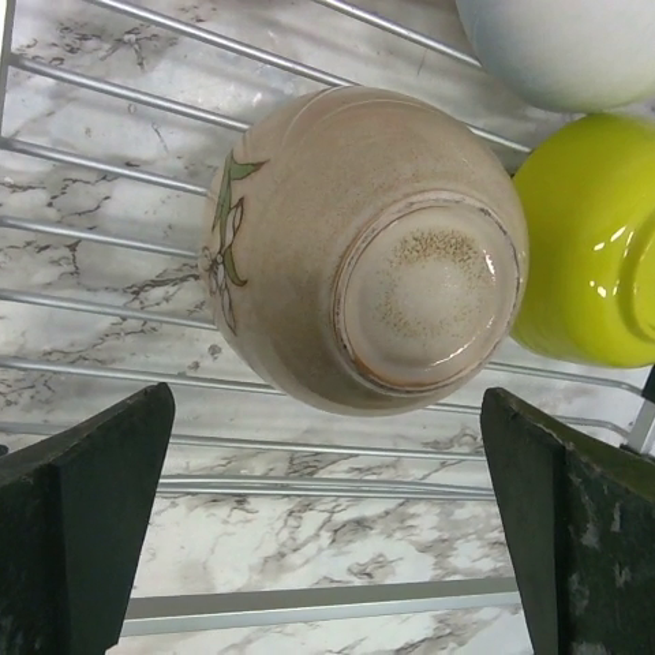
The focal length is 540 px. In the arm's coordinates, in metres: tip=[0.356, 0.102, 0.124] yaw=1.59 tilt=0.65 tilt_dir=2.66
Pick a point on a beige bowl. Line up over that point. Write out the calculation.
Beige bowl: at (363, 262)
Where the gripper would land: (317, 392)
Gap right in the picture ≈ 0.012 m
Gap up in the picture ≈ 0.039 m
Picture right, in the arm's axes = (cos(yaw), sin(yaw)) = (cos(1.59), sin(1.59)) = (-0.019, 1.000)
Picture up, in the arm's axes = (-sin(yaw), cos(yaw)) = (-1.000, -0.019)
Move = gap right · picture right + gap up · picture up = 0.012 · (-0.019, 1.000) + 0.039 · (-1.000, -0.019) = (-0.039, 0.011) m
Goal = tip + move = (0.356, 0.102) + (-0.039, 0.011) = (0.317, 0.113) m
Distance to move = √((-0.039)² + 0.011²) = 0.041 m
Lined up before the move (within 0.02 m)? 0.041 ≥ 0.02, so no
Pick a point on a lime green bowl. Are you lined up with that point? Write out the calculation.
Lime green bowl: at (636, 210)
Where the gripper would land: (317, 392)
Gap right in the picture ≈ 0.122 m
Gap up in the picture ≈ 0.046 m
Picture right, in the arm's axes = (cos(yaw), sin(yaw)) = (cos(1.59), sin(1.59)) = (-0.019, 1.000)
Picture up, in the arm's axes = (-sin(yaw), cos(yaw)) = (-1.000, -0.019)
Move = gap right · picture right + gap up · picture up = 0.122 · (-0.019, 1.000) + 0.046 · (-1.000, -0.019) = (-0.048, 0.121) m
Goal = tip + move = (0.356, 0.102) + (-0.048, 0.121) = (0.308, 0.223) m
Distance to move = √((-0.048)² + 0.121²) = 0.130 m
Lined up (within 0.02 m)? 0.130 ≥ 0.02, so no
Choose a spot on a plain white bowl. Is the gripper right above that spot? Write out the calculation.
Plain white bowl: at (573, 55)
Where the gripper would land: (317, 392)
Gap right in the picture ≈ 0.096 m
Gap up in the picture ≈ 0.096 m
Picture right, in the arm's axes = (cos(yaw), sin(yaw)) = (cos(1.59), sin(1.59)) = (-0.019, 1.000)
Picture up, in the arm's axes = (-sin(yaw), cos(yaw)) = (-1.000, -0.019)
Move = gap right · picture right + gap up · picture up = 0.096 · (-0.019, 1.000) + 0.096 · (-1.000, -0.019) = (-0.098, 0.094) m
Goal = tip + move = (0.356, 0.102) + (-0.098, 0.094) = (0.258, 0.196) m
Distance to move = √((-0.098)² + 0.094²) = 0.136 m
Lined up (within 0.02 m)? 0.136 ≥ 0.02, so no
